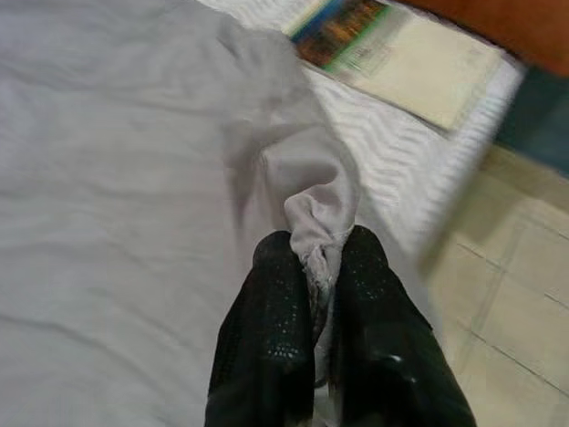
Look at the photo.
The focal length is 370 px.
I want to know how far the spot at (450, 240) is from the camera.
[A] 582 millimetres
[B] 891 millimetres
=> B
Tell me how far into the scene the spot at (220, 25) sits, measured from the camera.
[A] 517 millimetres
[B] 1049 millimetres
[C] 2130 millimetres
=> A
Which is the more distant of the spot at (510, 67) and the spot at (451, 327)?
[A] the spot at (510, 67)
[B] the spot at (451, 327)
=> B
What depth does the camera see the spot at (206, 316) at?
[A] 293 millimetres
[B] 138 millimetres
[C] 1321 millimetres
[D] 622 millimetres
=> A
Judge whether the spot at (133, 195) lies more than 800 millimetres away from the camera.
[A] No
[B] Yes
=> A
